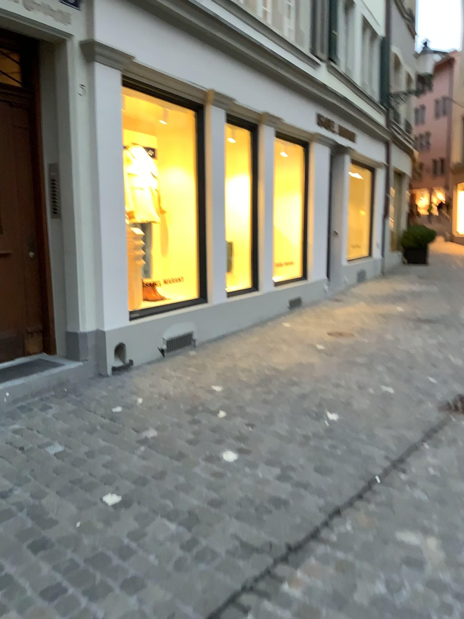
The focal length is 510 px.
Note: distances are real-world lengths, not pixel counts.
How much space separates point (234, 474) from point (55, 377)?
1.97 meters

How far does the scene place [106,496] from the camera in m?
2.55

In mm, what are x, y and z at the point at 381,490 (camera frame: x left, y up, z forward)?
(-768, -958, 2613)

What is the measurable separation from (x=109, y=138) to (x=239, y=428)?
8.60ft

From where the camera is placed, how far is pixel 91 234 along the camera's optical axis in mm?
4336

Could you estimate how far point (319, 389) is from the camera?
4133mm

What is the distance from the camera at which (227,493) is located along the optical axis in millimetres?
2584

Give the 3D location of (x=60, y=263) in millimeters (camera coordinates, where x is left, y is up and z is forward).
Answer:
(1484, 340, 4461)

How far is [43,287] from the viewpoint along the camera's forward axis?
4.55m

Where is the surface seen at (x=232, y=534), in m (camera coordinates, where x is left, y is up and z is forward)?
(0.00, -1.02, 2.27)

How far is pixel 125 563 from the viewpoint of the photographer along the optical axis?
2.06m

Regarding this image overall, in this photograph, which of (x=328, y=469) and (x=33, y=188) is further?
(x=33, y=188)

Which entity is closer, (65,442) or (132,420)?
(65,442)

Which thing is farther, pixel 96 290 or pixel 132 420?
pixel 96 290

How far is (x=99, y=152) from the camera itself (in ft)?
13.9

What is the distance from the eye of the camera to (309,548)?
85.4 inches

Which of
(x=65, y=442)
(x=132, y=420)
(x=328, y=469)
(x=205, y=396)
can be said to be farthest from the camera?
(x=205, y=396)

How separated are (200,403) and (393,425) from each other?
4.48ft

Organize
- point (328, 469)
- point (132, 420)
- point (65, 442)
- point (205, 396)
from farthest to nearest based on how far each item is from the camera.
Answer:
1. point (205, 396)
2. point (132, 420)
3. point (65, 442)
4. point (328, 469)

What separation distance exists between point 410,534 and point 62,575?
4.78 feet

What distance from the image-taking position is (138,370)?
4621mm

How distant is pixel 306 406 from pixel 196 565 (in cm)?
187

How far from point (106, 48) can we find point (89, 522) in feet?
11.9
